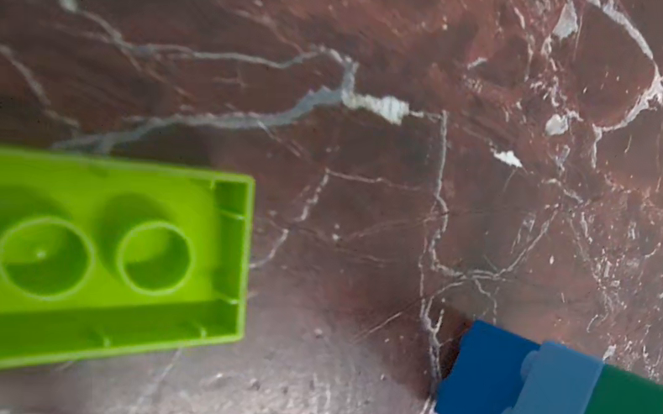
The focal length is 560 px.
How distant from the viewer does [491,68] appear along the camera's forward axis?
0.567 feet

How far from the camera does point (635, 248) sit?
0.785 ft

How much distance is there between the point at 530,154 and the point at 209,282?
11.5 centimetres

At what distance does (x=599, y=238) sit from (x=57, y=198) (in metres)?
0.19

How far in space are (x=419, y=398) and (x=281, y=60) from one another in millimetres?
101

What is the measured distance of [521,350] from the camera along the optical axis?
15.8 centimetres

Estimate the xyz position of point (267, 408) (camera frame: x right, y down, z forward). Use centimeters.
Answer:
(-1.5, 4.8, 14.8)

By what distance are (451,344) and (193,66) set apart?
106 mm

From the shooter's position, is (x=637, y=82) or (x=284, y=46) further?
(x=637, y=82)

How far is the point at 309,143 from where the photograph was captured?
14.5 cm

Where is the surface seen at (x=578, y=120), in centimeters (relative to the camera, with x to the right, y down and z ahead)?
(9.1, -3.1, 20.0)

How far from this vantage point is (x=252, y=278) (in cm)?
14.1

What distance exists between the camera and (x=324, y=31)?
5.62 inches

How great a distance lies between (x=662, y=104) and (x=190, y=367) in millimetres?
217

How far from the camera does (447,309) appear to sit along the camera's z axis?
0.18 metres

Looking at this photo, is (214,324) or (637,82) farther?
(637,82)

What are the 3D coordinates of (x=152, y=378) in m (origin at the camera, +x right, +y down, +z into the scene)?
(-0.036, 0.035, 0.133)

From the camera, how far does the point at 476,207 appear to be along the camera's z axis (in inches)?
6.98

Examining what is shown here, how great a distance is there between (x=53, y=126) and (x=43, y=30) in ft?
0.05

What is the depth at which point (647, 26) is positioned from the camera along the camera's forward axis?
0.22 m
